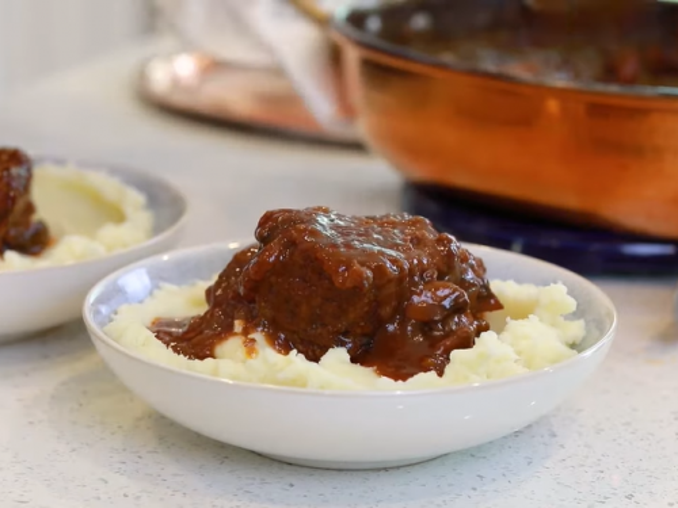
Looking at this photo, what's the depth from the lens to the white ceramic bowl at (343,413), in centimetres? 60.3 centimetres.
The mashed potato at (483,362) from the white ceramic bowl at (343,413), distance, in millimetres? I get 70 millimetres.
